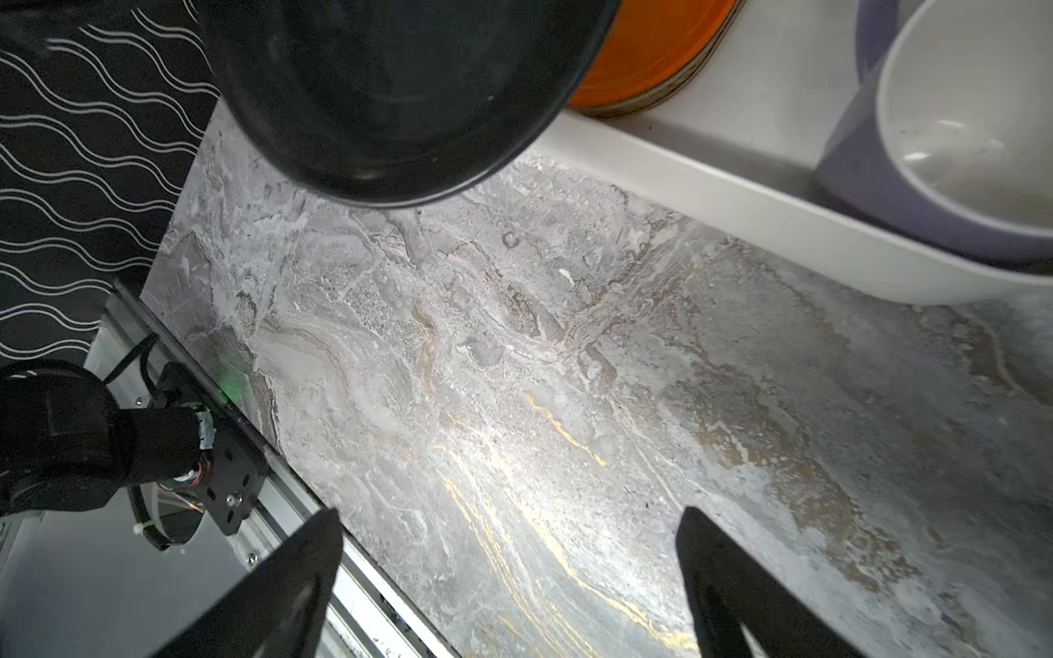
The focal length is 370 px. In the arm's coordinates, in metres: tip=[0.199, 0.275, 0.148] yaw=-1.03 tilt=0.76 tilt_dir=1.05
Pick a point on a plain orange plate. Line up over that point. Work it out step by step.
Plain orange plate: at (663, 30)
Going straight down, the gripper lands at: (603, 449)
Gap right in the image ~ 0.052 m
Gap up in the image ~ 0.226 m
Image right, in the arm's axes = (cos(yaw), sin(yaw)) = (cos(-1.03), sin(-1.03)) = (0.515, -0.857)
Image up, in the arm's axes = (-sin(yaw), cos(yaw)) = (0.857, 0.515)
Move = gap right * image right + gap up * image up = 0.052 * (0.515, -0.857) + 0.226 * (0.857, 0.515) = (0.220, 0.072) m
Goal = tip + move = (0.199, 0.275) + (0.220, 0.072) = (0.419, 0.347) m
Distance to move = sqrt(0.220**2 + 0.072**2) = 0.231 m
Lined up before moving (within 0.02 m)? 0.231 >= 0.02, so no
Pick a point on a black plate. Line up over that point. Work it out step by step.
Black plate: at (389, 99)
Going straight down, the gripper lands at: (603, 449)
Gap right in the image ~ -0.039 m
Gap up in the image ~ 0.125 m
Image right, in the arm's axes = (cos(yaw), sin(yaw)) = (cos(-1.03), sin(-1.03)) = (0.515, -0.857)
Image up, in the arm's axes = (-sin(yaw), cos(yaw)) = (0.857, 0.515)
Move = gap right * image right + gap up * image up = -0.039 * (0.515, -0.857) + 0.125 * (0.857, 0.515) = (0.087, 0.098) m
Goal = tip + move = (0.199, 0.275) + (0.087, 0.098) = (0.286, 0.373) m
Distance to move = sqrt(0.087**2 + 0.098**2) = 0.131 m
Lined up before moving (within 0.02 m)? 0.131 >= 0.02, so no
